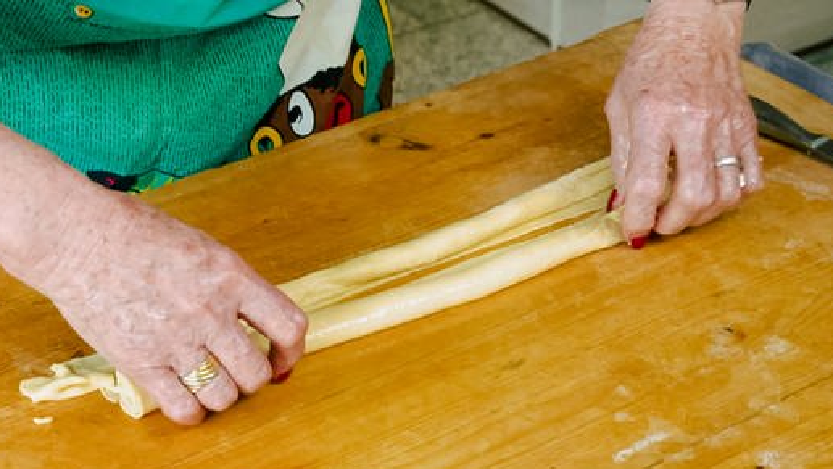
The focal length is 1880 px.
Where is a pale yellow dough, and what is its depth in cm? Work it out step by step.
Location: (401, 261)
Edges: (29, 397), (619, 213)
Span in pixels = sqrt((619 - 29)**2 + (397 - 213)**2) = 618 px
Actual span ~ 41.6 cm
Distance = focal length * actual span / span in pixels = 1880 * 41.6 / 618 = 126.6 cm
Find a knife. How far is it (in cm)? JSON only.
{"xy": [822, 145], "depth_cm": 136.4}
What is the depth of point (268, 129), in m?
1.451
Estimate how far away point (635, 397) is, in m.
1.175
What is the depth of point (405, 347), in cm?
122.9
